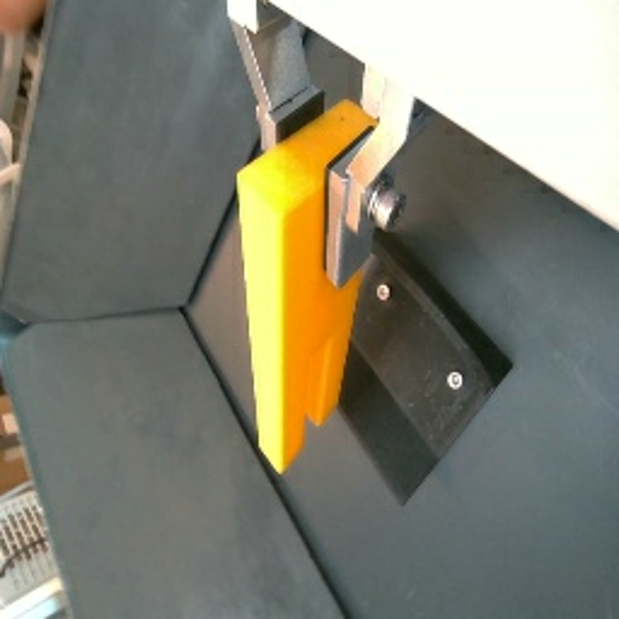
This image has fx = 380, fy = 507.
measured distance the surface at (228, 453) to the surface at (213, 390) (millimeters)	59
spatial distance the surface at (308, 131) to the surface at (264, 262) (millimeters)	37
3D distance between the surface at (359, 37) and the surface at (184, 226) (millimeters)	379
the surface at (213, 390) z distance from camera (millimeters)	434
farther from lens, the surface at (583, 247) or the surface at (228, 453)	surface at (228, 453)
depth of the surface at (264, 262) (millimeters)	128
